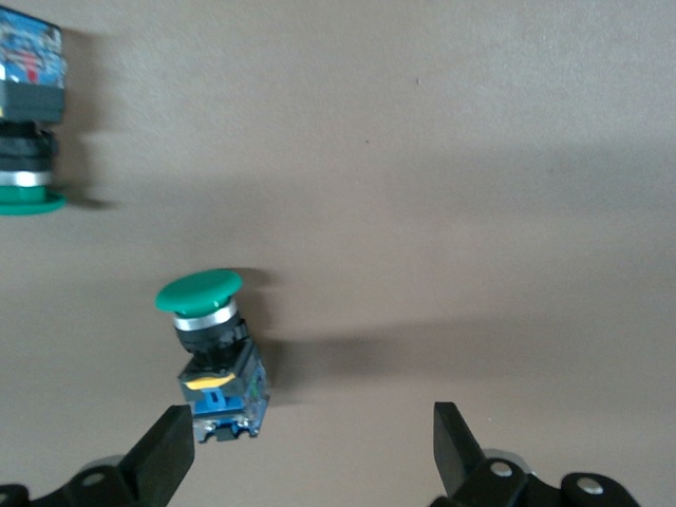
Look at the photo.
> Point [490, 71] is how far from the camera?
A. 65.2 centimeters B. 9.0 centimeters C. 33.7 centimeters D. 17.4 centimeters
D.
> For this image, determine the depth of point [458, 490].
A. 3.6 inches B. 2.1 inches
A.
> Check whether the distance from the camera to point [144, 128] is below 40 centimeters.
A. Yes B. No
A.
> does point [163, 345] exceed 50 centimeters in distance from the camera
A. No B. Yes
A.
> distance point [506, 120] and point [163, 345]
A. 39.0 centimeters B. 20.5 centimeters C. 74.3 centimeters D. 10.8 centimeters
B.
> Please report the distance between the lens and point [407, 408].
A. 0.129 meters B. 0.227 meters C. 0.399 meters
B.
